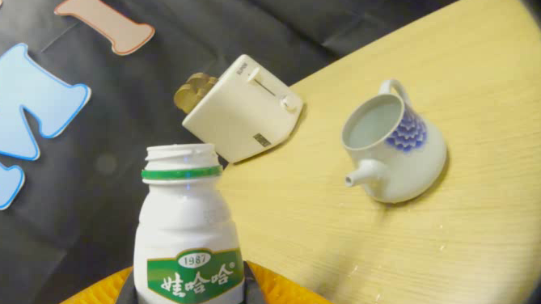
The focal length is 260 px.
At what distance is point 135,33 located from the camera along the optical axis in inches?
23.26

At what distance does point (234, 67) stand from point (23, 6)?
0.69m

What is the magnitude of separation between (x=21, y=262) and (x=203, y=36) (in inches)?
34.78

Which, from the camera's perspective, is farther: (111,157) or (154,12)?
(154,12)

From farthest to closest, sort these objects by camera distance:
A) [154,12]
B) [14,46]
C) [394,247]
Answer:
[154,12], [14,46], [394,247]

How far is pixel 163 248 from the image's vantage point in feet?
0.31

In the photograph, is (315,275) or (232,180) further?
(232,180)

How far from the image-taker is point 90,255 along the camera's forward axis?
441 millimetres

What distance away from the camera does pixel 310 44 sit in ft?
2.78

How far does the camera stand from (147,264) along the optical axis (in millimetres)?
95

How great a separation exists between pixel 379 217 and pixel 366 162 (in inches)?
2.79

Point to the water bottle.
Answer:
[188, 272]

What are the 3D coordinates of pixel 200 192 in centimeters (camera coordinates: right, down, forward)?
(-3.0, 2.0, 10.9)

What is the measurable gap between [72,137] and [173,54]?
14.71 inches

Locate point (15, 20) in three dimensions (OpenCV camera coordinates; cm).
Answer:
(-65.3, -44.6, 36.7)

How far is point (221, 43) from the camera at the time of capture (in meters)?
0.75

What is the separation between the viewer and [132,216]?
512 millimetres

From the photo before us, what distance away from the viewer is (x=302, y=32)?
81.8cm
